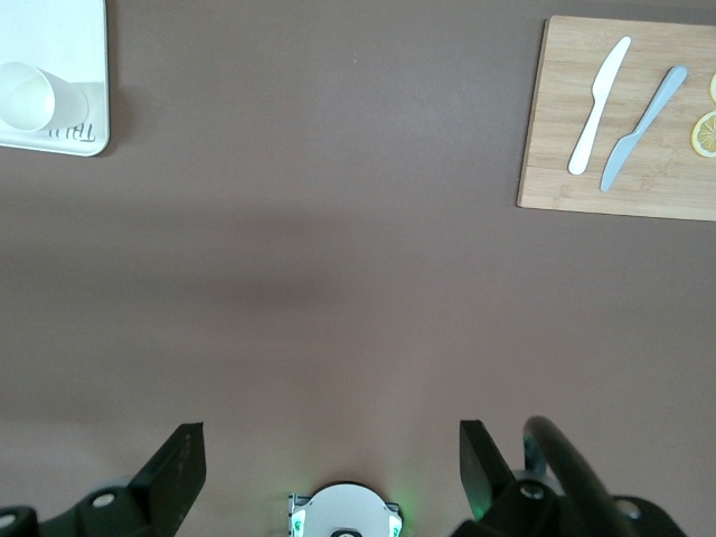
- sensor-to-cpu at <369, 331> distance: no cpu visible
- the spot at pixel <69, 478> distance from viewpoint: 0.73 m
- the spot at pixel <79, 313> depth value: 0.65 m
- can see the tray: YES
